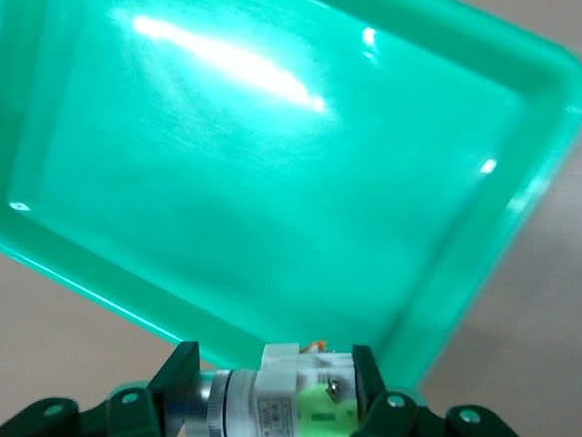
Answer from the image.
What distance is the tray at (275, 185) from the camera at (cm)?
Close to 25 cm.

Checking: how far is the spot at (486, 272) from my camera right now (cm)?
It's roughly 21 cm from the lens.

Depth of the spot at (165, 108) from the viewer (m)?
Roughly 0.25 m from the viewpoint.

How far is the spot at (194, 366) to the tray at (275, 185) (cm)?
Straight line: 13 cm.

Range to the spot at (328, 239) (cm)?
It's roughly 25 cm from the lens.

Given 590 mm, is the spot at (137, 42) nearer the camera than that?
Yes

